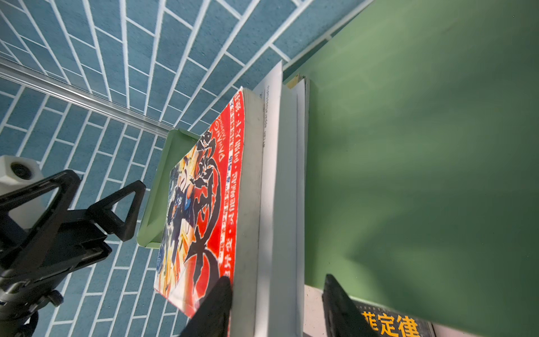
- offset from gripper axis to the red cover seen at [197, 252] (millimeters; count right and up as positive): [-57, -27]
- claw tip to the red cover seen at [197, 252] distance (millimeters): 78
